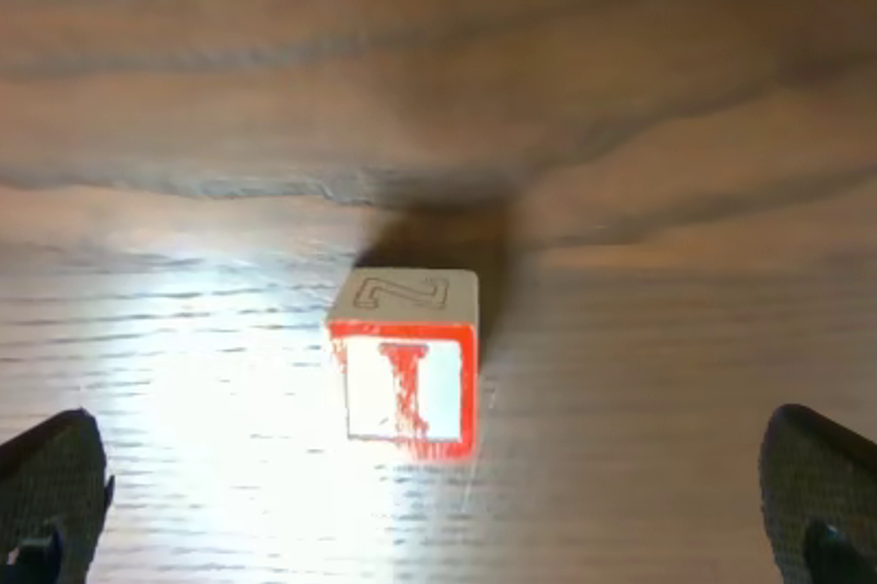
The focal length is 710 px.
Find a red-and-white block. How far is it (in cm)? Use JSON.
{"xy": [407, 309], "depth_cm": 14.1}
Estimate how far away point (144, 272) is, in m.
0.17
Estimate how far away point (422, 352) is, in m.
0.14
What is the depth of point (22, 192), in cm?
16.7
